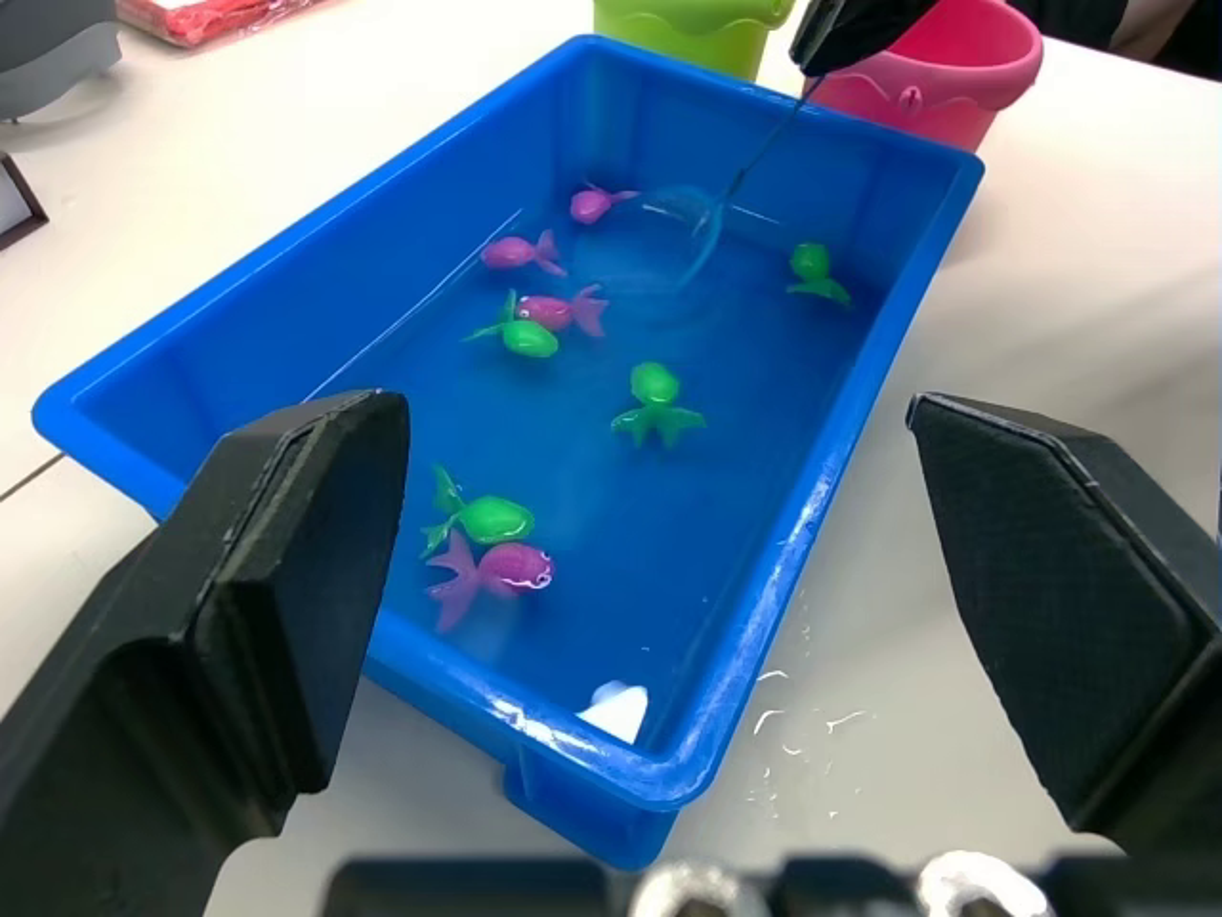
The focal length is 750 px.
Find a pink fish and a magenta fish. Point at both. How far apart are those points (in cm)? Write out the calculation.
Pink fish: pixel (516, 568), depth ≈ 22.9 cm
Magenta fish: pixel (554, 314), depth ≈ 31.7 cm
Difference across the image ≈ 9.4 cm
Depth difference = 31.7 − 22.9 = 8.8 cm
Distance = √(difference across the image² + depth difference²) = √(9.4² + 8.8²) = 12.9 cm
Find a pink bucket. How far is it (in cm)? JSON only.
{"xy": [965, 85], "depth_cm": 32.2}
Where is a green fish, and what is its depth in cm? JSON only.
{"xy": [493, 520], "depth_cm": 23.7}
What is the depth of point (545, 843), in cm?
19.9
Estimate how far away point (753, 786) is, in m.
0.219
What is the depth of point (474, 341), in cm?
30.8
